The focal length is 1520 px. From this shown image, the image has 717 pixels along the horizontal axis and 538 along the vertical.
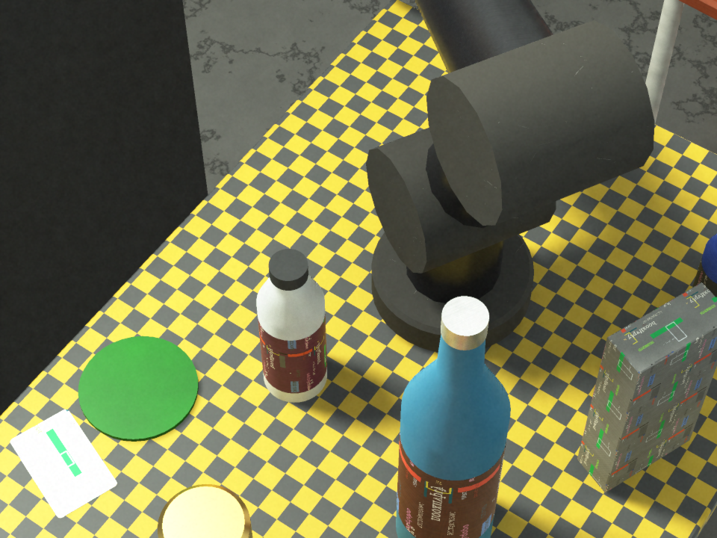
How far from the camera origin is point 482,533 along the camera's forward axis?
116.0 cm

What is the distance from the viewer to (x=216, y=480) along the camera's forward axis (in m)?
1.23

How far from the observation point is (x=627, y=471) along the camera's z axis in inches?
47.92

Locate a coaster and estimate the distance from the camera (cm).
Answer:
(138, 388), 127.6 cm

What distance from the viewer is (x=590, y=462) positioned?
1221 mm

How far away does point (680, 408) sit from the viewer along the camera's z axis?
1.18 meters

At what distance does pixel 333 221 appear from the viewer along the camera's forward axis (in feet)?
4.54

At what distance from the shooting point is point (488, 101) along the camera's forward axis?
97.4 cm

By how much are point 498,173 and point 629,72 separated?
11.2 centimetres

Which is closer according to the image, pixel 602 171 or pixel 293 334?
pixel 602 171

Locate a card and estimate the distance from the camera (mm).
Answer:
(63, 463), 1239 mm

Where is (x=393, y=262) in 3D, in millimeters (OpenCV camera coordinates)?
(30, -5, 1313)

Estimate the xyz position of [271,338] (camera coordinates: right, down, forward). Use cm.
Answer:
(-6.9, 5.5, 120.2)

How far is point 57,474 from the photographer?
1234mm

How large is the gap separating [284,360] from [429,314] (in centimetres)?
13.8

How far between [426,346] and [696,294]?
0.875 ft

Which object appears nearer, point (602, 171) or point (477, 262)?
point (602, 171)

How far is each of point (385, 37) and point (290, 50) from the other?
44.82 inches

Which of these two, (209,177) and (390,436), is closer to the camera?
(390,436)
